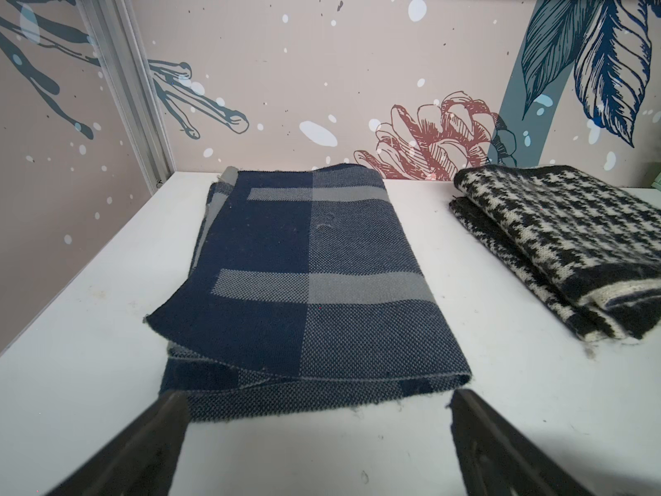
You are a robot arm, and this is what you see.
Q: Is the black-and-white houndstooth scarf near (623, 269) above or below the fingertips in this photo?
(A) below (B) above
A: B
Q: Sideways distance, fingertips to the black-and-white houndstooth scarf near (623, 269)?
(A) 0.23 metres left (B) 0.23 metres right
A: B
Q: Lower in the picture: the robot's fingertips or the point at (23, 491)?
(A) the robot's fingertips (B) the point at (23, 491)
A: B
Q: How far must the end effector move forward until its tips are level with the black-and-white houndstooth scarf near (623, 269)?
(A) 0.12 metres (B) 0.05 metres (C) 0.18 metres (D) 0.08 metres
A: A
